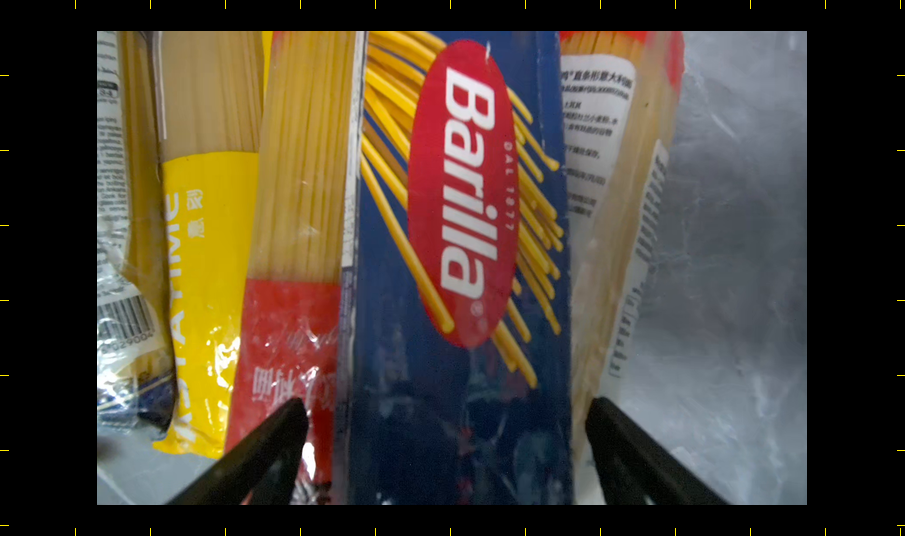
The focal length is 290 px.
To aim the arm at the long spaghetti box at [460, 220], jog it 0.5 centimeters to the right and 5.8 centimeters up.
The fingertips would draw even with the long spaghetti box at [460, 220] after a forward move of 1.1 centimeters.
